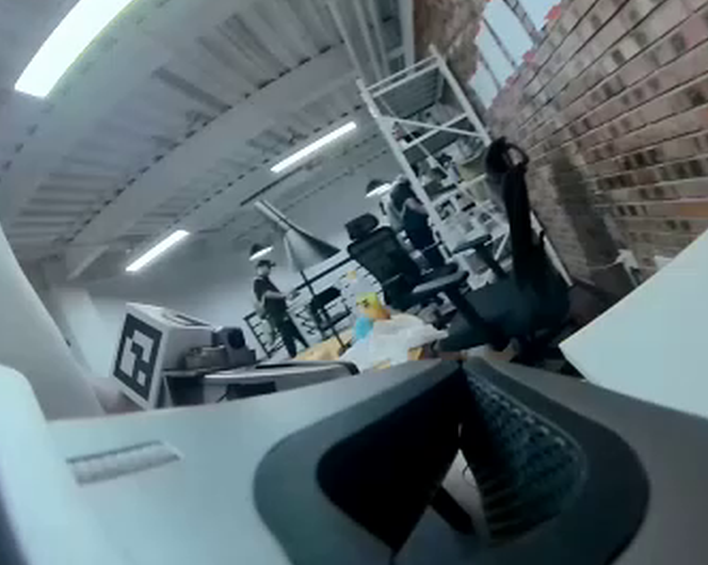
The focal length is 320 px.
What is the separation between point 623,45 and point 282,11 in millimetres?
2711

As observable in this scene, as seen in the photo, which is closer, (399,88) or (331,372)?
(331,372)

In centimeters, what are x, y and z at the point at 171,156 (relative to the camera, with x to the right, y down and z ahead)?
(-223.2, -134.7, 363.1)

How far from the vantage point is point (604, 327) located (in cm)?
32.6

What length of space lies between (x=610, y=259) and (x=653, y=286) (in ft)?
3.980

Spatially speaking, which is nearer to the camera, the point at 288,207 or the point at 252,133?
the point at 252,133

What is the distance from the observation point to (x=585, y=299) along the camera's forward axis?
166.1cm

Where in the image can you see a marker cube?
[156, 350]

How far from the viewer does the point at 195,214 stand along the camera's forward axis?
4662 mm

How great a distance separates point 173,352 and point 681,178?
107.2 cm

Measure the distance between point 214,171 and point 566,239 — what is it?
4127 millimetres

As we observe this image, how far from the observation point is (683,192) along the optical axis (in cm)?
55.3

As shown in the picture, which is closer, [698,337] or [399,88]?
[698,337]

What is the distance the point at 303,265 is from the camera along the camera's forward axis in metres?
0.941

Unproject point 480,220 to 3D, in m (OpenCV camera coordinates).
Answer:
(0.893, -0.425, 2.144)

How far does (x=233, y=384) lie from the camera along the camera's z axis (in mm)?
234

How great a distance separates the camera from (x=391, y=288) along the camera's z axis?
2.713m

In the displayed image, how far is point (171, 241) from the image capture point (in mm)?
4736
